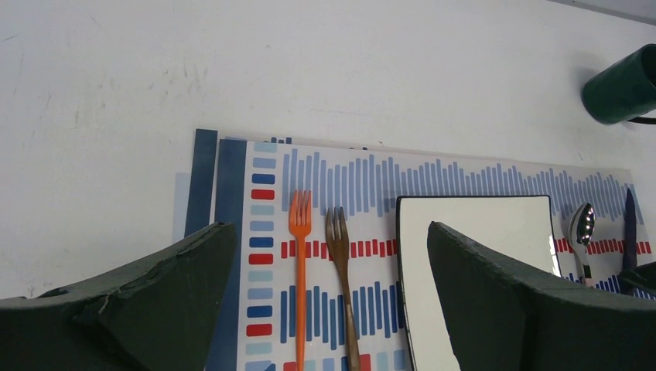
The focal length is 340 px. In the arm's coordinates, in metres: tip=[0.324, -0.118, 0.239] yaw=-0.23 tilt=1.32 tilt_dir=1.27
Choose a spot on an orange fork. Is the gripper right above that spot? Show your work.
Orange fork: at (302, 201)
Going straight down, the gripper lands at: (276, 290)
Offset right in the picture ≈ 0.018 m
Offset up in the picture ≈ 0.089 m
Picture right, in the arm's axes = (cos(yaw), sin(yaw)) = (cos(-0.23), sin(-0.23)) = (0.974, -0.228)
Picture up, in the arm's axes = (-sin(yaw), cos(yaw)) = (0.228, 0.974)
Move = offset right × picture right + offset up × picture up = 0.018 × (0.974, -0.228) + 0.089 × (0.228, 0.974) = (0.038, 0.083) m
New position = tip + move = (0.324, -0.118) + (0.038, 0.083) = (0.362, -0.035) m
Distance to move = √(0.038² + 0.083²) = 0.091 m
Lined up (within 0.02 m)? 0.091 ≥ 0.02, so no
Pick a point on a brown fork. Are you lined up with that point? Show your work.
Brown fork: at (336, 220)
Going straight down, the gripper lands at: (276, 290)
Offset right in the picture ≈ 0.056 m
Offset up in the picture ≈ 0.073 m
Picture right, in the arm's axes = (cos(yaw), sin(yaw)) = (cos(-0.23), sin(-0.23)) = (0.974, -0.228)
Picture up, in the arm's axes = (-sin(yaw), cos(yaw)) = (0.228, 0.974)
Move = offset right × picture right + offset up × picture up = 0.056 × (0.974, -0.228) + 0.073 × (0.228, 0.974) = (0.071, 0.058) m
New position = tip + move = (0.324, -0.118) + (0.071, 0.058) = (0.395, -0.060) m
Distance to move = √(0.071² + 0.058²) = 0.092 m
Lined up (within 0.02 m)? 0.092 ≥ 0.02, so no
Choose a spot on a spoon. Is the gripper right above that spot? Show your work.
Spoon: at (582, 224)
Going straight down, the gripper lands at: (276, 290)
Offset right in the picture ≈ 0.383 m
Offset up in the picture ≈ 0.094 m
Picture right, in the arm's axes = (cos(yaw), sin(yaw)) = (cos(-0.23), sin(-0.23)) = (0.974, -0.228)
Picture up, in the arm's axes = (-sin(yaw), cos(yaw)) = (0.228, 0.974)
Move = offset right × picture right + offset up × picture up = 0.383 × (0.974, -0.228) + 0.094 × (0.228, 0.974) = (0.394, 0.004) m
New position = tip + move = (0.324, -0.118) + (0.394, 0.004) = (0.718, -0.114) m
Distance to move = √(0.394² + 0.004²) = 0.394 m
Lined up (within 0.02 m)? 0.394 ≥ 0.02, so no
